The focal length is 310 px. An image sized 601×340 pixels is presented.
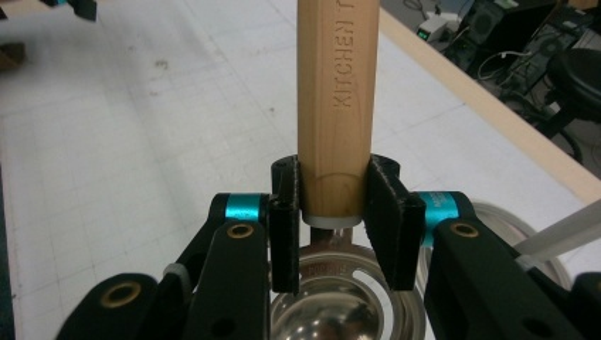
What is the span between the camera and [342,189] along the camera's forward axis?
0.081 metres

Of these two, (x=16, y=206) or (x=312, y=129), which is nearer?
(x=312, y=129)

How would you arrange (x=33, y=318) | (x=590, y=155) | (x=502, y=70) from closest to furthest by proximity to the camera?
1. (x=33, y=318)
2. (x=590, y=155)
3. (x=502, y=70)

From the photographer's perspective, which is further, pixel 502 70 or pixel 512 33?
pixel 502 70

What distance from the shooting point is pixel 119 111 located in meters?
0.333

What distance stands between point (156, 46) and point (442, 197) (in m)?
0.437

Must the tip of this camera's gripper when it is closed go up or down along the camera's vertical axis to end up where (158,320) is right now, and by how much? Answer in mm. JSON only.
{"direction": "down", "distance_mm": 17}

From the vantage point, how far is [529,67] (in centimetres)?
141.6

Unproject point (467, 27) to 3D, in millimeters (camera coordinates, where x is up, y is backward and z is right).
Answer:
(680, -1463, 799)

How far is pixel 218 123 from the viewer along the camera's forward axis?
339 mm

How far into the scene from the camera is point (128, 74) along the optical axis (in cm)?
36.9

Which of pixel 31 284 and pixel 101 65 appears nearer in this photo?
pixel 31 284

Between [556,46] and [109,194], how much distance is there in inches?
67.65

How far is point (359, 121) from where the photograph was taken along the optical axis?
0.081 m

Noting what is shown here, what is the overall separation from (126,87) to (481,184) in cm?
41.3

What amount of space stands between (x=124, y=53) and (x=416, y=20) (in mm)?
1940

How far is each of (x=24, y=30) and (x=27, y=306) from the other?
14.26 inches

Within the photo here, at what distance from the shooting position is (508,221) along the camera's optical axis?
0.987 feet

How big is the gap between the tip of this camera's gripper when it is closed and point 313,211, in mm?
29

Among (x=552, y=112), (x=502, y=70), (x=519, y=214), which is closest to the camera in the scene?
(x=519, y=214)

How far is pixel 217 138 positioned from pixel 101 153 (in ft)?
0.365

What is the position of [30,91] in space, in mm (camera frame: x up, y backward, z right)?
(86, -334, -295)

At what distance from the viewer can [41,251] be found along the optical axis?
0.784ft

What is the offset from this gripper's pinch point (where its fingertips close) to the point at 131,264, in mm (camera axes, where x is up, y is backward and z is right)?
(-68, -129, -142)

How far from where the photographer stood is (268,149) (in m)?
0.326

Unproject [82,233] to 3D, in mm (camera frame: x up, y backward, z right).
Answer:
(-52, -251, -178)

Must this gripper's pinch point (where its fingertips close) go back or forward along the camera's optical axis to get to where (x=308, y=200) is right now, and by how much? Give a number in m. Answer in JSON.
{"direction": "back", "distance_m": 0.028}
